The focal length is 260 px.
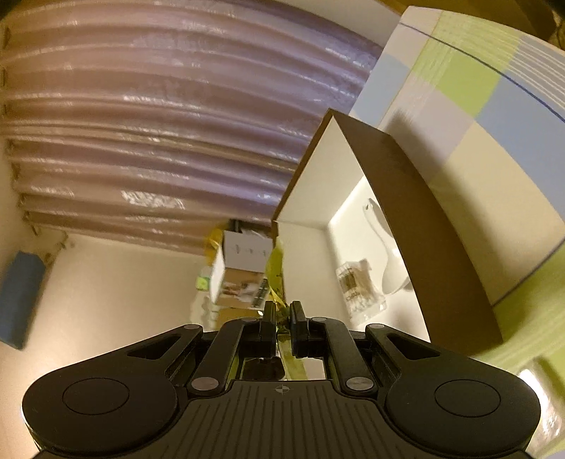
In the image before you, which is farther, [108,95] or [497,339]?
[108,95]

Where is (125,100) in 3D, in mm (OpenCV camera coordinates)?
(-826, -769, 1070)

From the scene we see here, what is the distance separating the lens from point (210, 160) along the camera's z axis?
1414mm

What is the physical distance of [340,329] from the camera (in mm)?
86

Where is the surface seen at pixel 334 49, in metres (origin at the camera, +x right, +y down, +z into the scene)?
(0.263, -0.967, 1.025)

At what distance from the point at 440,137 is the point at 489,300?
0.204 metres

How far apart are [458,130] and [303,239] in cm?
33.2

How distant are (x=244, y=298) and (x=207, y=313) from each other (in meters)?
1.102

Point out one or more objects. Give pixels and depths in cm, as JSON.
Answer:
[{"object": "white spoon", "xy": [390, 254], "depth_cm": 32.1}]

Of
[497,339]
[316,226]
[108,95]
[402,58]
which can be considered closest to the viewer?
[497,339]

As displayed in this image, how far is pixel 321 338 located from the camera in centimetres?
9.0

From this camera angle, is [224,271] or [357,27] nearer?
[224,271]

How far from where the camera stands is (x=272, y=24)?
907 millimetres

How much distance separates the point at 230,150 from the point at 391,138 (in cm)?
119.3

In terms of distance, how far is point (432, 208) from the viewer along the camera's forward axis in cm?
24.9

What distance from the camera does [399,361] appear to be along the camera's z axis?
0.062 meters

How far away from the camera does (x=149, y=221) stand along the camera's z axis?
1.791 meters

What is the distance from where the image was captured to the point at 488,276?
0.643 ft
